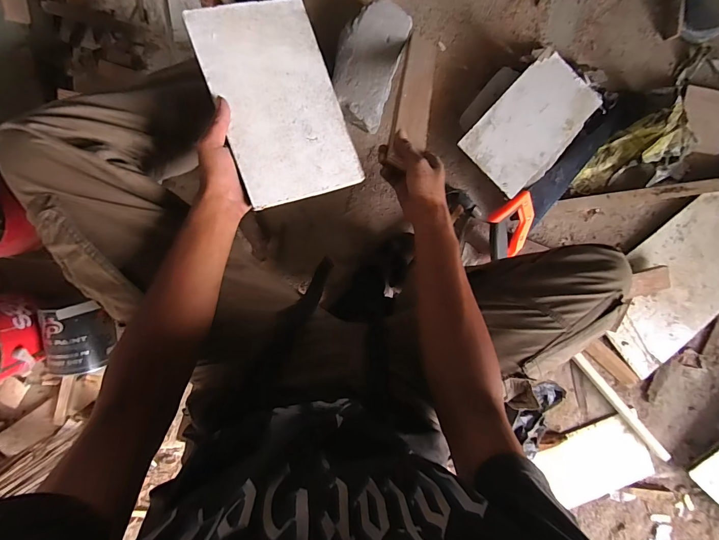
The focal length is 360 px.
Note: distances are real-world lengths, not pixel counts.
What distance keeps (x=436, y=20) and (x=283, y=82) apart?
45.1 cm

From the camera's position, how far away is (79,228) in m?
0.39

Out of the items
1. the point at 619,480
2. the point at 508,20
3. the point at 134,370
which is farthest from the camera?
the point at 619,480

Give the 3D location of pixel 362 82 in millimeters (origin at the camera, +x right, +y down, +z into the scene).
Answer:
(6, -346, 670)

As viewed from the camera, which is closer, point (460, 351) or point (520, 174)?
point (460, 351)

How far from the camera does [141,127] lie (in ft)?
1.48

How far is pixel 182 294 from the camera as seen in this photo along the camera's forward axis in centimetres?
37.9

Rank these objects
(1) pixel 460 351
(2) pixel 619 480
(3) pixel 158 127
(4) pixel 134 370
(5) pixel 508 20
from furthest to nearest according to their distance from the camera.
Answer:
(2) pixel 619 480 → (5) pixel 508 20 → (3) pixel 158 127 → (1) pixel 460 351 → (4) pixel 134 370

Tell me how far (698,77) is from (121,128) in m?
1.08

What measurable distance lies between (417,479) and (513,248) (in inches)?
22.68

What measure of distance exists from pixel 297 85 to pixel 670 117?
738mm

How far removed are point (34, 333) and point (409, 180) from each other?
72.1 cm

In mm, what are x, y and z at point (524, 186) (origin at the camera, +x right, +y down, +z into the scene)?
(318, -160, 699)

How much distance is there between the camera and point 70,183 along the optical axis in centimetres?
39.2

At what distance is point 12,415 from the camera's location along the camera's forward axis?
0.76 meters

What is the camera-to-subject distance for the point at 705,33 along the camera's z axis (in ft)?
2.39

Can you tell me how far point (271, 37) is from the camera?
453 mm

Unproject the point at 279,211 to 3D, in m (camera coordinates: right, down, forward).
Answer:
(-0.161, -0.117, 0.728)

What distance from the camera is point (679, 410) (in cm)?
87.3

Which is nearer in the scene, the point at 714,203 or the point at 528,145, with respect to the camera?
the point at 528,145

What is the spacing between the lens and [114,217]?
40.5cm

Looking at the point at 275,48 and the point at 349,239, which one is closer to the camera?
the point at 275,48

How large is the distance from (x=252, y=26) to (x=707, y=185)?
93.9 cm
